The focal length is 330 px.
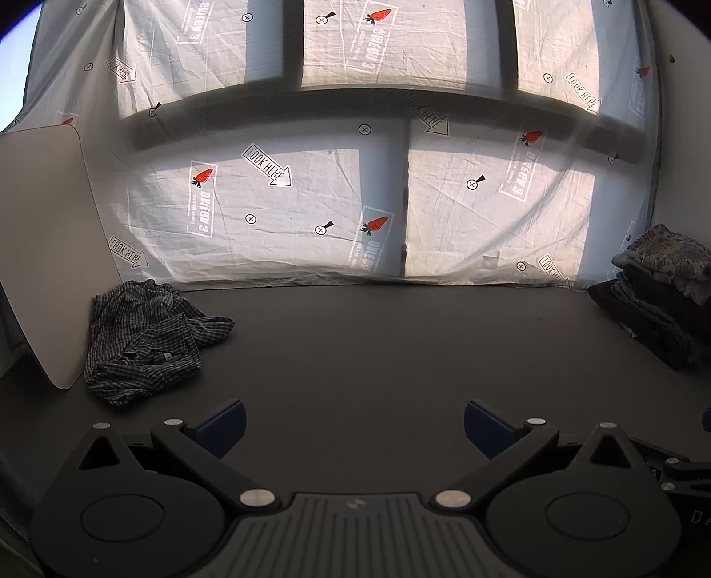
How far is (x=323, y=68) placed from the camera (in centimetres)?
61.7

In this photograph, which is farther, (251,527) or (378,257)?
(378,257)

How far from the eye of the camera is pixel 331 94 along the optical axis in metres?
0.651

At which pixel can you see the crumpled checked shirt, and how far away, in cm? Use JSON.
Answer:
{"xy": [147, 331], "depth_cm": 65.8}

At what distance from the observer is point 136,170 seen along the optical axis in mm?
772

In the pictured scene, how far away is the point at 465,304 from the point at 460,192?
279mm

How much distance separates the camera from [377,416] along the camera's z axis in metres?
0.476

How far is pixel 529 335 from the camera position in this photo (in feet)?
2.127

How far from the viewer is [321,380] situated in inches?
21.80

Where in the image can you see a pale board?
(40, 240)

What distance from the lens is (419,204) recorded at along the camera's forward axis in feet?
2.560

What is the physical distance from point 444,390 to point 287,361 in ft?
0.938

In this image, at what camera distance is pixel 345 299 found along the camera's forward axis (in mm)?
827

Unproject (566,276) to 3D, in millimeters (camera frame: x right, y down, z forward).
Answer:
(631, -111, 821)

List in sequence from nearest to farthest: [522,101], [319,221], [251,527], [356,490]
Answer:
[251,527]
[356,490]
[522,101]
[319,221]

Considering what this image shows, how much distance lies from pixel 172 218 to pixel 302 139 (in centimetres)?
46.8

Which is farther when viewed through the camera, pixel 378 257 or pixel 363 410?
pixel 378 257

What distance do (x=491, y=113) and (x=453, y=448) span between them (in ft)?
2.357

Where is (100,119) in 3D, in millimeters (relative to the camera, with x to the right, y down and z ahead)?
(-753, -585, 646)
